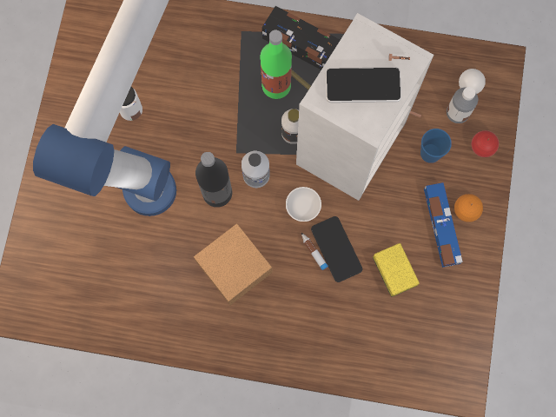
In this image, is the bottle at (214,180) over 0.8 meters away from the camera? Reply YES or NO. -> YES
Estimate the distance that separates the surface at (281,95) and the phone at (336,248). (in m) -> 0.4 meters
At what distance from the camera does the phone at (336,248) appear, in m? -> 2.2 meters
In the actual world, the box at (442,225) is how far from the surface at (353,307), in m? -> 0.3 meters
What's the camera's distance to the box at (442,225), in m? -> 2.2 meters
